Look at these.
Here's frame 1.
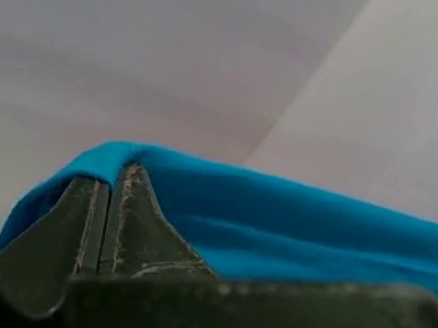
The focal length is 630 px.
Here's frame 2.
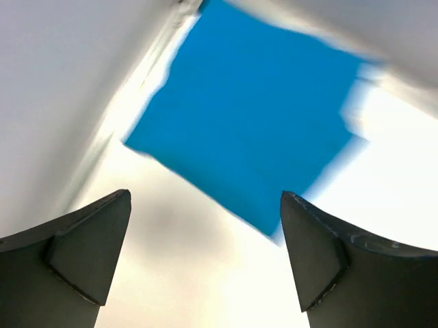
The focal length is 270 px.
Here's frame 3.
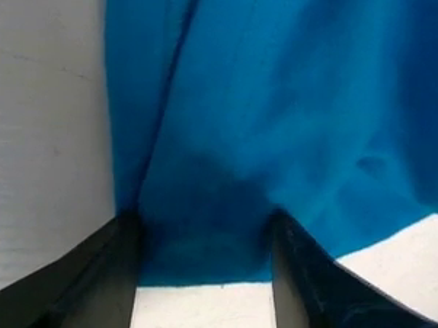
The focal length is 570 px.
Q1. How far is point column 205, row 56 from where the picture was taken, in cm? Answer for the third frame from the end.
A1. Approx. 102.5 cm.

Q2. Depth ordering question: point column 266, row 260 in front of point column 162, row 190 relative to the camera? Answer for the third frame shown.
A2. No.

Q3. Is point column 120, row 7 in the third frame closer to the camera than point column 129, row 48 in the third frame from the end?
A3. Yes.

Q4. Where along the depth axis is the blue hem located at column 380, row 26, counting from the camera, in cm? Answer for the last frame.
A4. Approx. 12.0 cm.

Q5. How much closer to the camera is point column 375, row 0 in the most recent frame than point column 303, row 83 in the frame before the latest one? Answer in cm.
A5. 26.0 cm.

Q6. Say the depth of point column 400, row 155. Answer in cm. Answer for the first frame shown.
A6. Approx. 104.9 cm.

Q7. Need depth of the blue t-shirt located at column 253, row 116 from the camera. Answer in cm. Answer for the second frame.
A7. Approx. 36.9 cm.

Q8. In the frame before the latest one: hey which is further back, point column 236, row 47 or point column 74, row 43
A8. Point column 236, row 47.

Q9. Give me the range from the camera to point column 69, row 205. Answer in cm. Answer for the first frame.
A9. Approx. 11.2 cm.

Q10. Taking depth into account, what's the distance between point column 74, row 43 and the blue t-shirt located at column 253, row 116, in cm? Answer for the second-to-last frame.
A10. Approx. 22.7 cm.

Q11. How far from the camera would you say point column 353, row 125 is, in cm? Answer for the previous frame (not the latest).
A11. Approx. 37.2 cm.

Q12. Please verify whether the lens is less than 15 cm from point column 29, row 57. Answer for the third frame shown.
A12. Yes.

